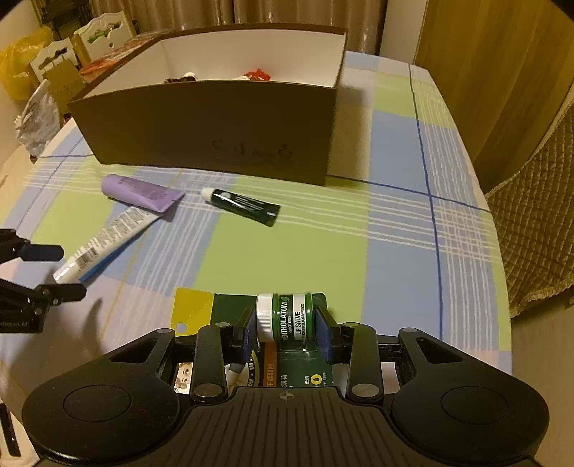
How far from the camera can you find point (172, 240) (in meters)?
0.250

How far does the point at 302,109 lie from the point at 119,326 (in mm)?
251

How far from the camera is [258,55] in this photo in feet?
1.199

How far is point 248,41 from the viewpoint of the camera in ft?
1.127

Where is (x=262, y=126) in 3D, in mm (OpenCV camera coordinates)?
(-22, -113, 229)

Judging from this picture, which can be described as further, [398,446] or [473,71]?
[473,71]

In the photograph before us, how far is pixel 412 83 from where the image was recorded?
426 mm

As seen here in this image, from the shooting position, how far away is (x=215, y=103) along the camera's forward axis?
8.41 inches

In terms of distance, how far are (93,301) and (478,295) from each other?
0.382 m

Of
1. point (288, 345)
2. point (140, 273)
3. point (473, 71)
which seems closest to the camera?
point (288, 345)

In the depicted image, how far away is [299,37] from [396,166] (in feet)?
0.845

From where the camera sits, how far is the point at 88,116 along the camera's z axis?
240 mm

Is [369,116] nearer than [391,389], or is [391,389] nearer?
[391,389]

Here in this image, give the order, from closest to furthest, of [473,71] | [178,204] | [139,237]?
[139,237] < [178,204] < [473,71]

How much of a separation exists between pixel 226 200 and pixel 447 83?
67.2cm

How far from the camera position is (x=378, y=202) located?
270mm

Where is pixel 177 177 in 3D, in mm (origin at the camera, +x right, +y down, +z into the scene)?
(-131, -85, 295)

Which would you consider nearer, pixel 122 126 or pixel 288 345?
pixel 288 345

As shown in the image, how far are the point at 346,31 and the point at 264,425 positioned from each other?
0.451 m

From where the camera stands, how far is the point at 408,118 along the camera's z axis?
358 millimetres

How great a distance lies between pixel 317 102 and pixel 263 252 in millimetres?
139

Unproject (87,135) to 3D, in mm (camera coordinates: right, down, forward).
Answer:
(-276, -157, 270)

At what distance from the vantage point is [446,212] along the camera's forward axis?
0.263 m
